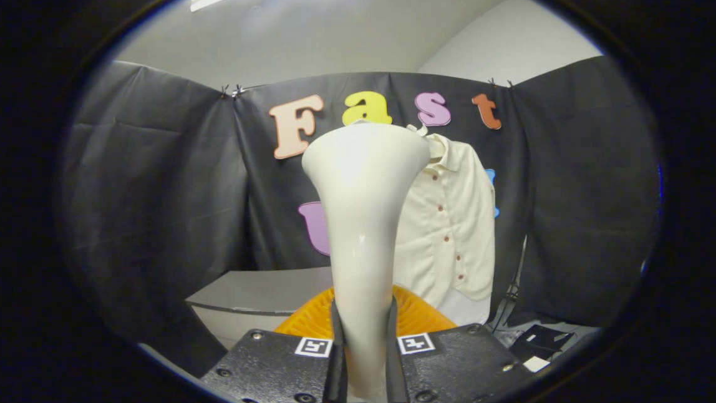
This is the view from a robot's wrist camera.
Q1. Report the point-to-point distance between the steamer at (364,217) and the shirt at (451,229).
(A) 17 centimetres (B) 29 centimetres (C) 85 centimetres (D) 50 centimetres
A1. D

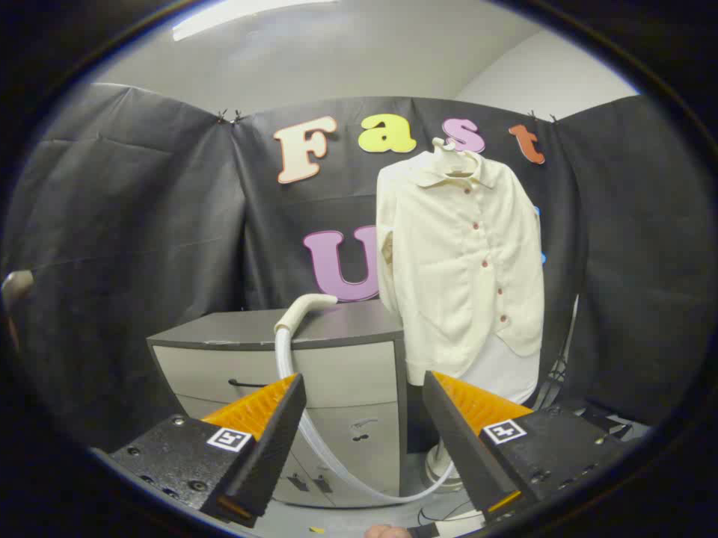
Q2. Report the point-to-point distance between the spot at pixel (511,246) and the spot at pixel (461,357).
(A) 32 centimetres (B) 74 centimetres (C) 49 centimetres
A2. A

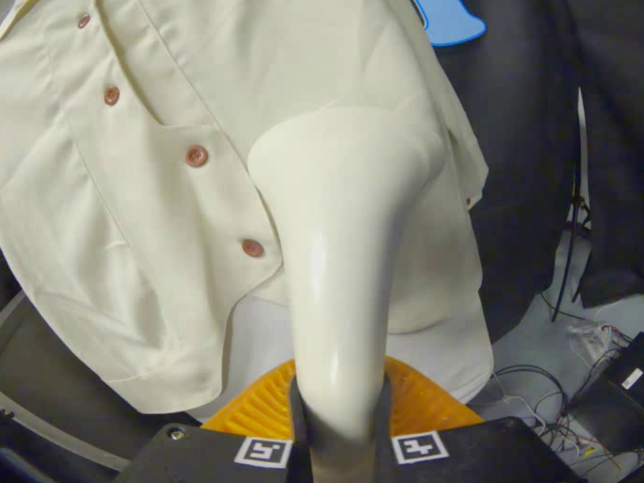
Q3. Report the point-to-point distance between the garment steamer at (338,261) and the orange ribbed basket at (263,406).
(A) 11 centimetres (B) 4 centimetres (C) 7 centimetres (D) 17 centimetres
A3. C

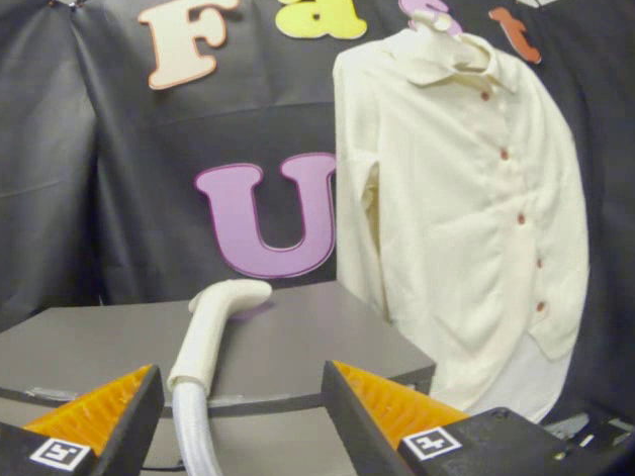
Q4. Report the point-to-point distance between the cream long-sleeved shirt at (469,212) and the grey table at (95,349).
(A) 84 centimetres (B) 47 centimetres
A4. B

